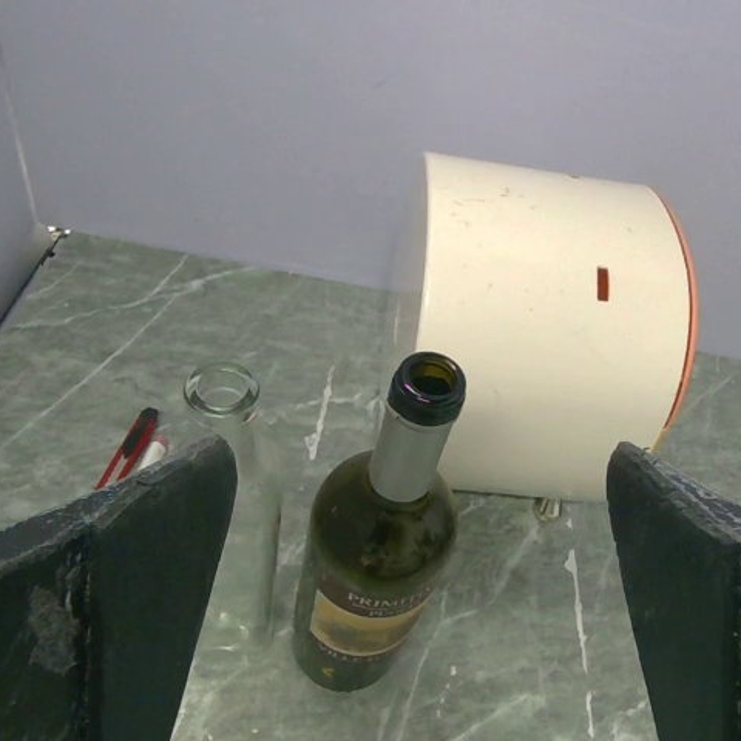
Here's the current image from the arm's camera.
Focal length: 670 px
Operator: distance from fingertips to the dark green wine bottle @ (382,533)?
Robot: 16.7 cm
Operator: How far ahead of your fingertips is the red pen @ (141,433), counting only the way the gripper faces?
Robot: 21.2 cm
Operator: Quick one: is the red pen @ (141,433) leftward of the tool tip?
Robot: yes
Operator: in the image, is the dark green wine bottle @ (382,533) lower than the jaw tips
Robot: yes
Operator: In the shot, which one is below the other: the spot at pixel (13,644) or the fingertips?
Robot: the spot at pixel (13,644)
